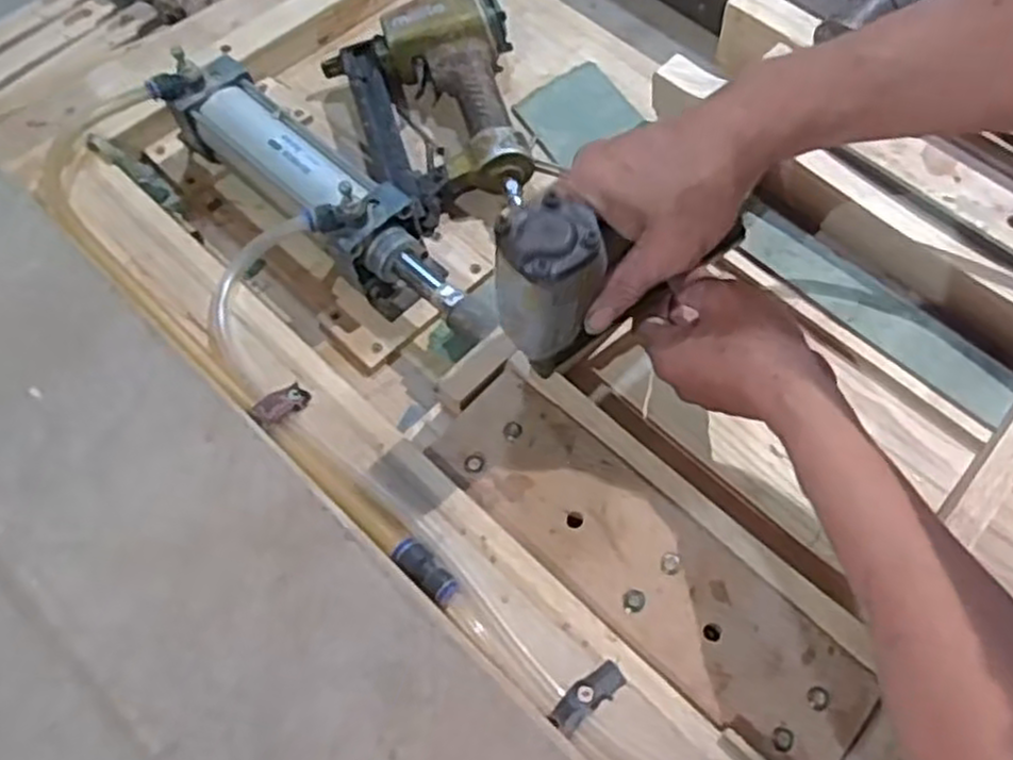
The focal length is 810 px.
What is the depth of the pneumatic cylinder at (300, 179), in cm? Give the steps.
Endpoints: (174, 55), (491, 331)
Actual span ≈ 31.4 cm
Apparent span = √((491 − 174)² + (331 − 55)²) = 420 px
Distance from the camera = focal length × actual span / apparent span = 810 × 31.4 / 420 = 60.6 cm
